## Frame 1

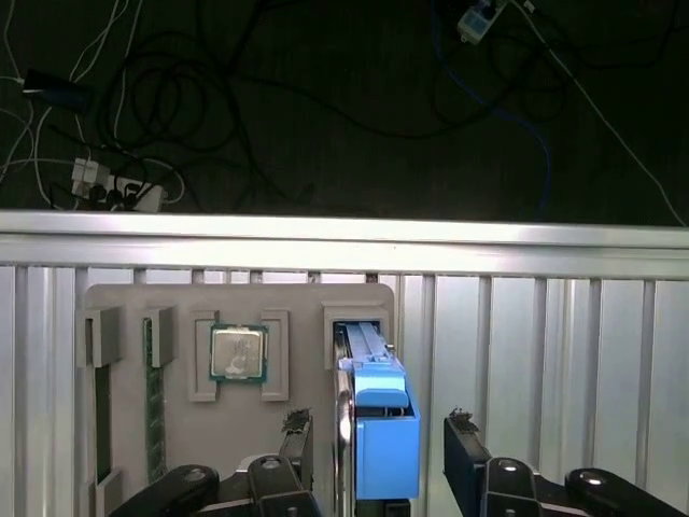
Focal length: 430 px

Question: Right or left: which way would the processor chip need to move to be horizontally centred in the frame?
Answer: Right.

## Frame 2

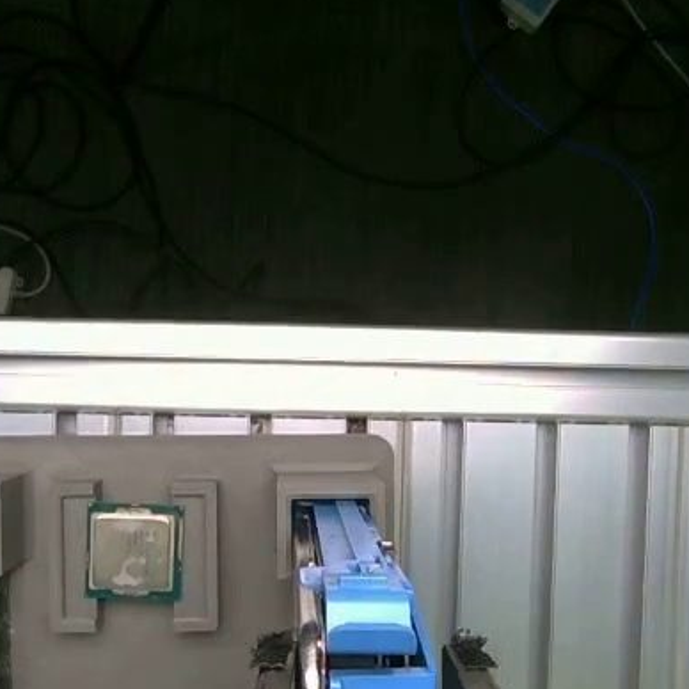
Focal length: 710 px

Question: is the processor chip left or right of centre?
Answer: Left.

